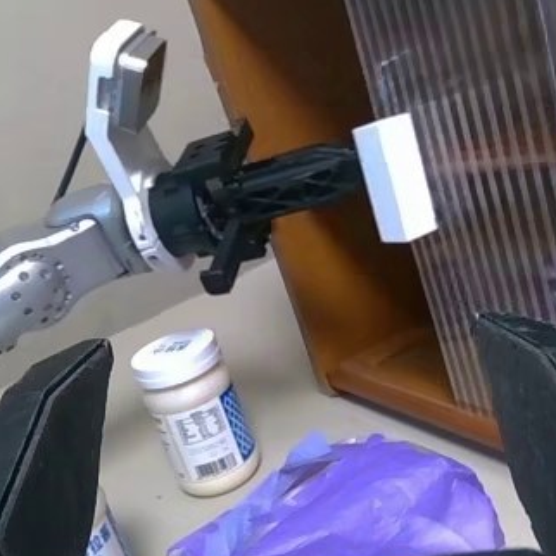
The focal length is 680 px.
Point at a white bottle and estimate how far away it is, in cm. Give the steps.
Location: (190, 396)
Endpoints: (167, 337), (227, 490)
Apparent size = sqrt((227 - 167)^2 + (490 - 337)^2) = 164 px
Real size ≈ 10.4 cm
Depth = focal length * real size / apparent size = 680 * 10.4 / 164 = 43.1 cm
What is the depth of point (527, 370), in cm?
8.9
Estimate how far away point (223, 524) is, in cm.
29.5
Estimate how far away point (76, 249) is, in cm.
38.7
